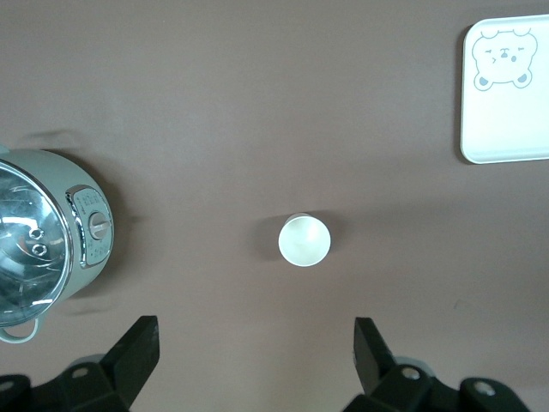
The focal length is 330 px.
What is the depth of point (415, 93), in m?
0.537
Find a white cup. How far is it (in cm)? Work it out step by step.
Location: (304, 239)
Endpoints: (293, 264), (316, 218)
Span in the image = sqrt((316 - 293)^2 + (264 - 218)^2) = 51 px
Actual span: about 7.7 cm
Depth = focal length * actual span / span in the image = 330 * 7.7 / 51 = 49.8 cm
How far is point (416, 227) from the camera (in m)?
0.577
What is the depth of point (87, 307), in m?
0.602
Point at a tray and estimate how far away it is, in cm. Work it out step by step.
Location: (506, 51)
Endpoints: (505, 18), (505, 161)
Span in the image = 161 - 18 = 143 px
Actual span: about 22.2 cm
Depth = focal length * actual span / span in the image = 330 * 22.2 / 143 = 51.2 cm
